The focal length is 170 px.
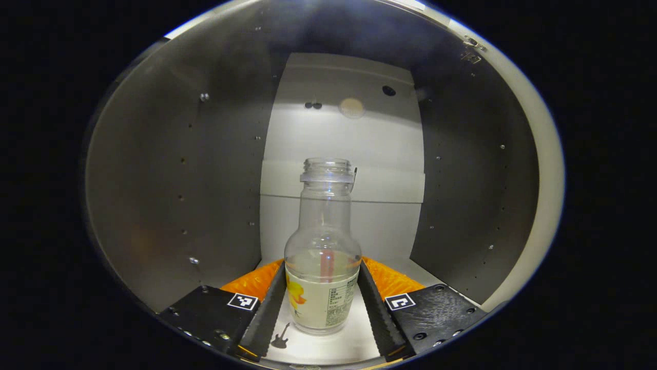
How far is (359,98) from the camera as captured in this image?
28.6cm

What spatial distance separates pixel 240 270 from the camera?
0.19 meters

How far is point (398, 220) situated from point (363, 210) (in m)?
0.08

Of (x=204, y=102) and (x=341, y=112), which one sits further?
(x=341, y=112)

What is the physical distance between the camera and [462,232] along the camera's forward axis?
0.583ft

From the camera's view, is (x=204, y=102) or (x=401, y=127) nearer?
(x=204, y=102)

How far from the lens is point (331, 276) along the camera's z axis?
95mm

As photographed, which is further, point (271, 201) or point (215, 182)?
point (271, 201)

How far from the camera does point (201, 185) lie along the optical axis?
0.405ft

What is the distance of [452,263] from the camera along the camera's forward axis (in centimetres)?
17.7

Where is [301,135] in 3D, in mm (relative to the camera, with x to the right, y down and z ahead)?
(-46, -103, 280)

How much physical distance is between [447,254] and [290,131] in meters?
0.37

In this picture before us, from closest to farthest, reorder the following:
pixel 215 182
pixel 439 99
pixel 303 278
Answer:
pixel 303 278 → pixel 215 182 → pixel 439 99

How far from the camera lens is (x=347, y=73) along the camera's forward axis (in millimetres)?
286

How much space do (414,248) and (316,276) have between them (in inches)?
11.47

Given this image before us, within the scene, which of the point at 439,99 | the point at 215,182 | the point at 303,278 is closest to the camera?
the point at 303,278

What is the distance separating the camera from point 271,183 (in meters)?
0.28

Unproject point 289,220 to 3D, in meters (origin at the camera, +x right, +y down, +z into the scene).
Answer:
(-0.067, 0.069, 0.279)

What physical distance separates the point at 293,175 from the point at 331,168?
179mm

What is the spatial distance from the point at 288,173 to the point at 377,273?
0.722ft

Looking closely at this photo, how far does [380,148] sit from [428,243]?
0.745 feet

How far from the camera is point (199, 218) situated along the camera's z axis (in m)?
0.12

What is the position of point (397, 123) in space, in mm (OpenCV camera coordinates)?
(141, -145, 289)
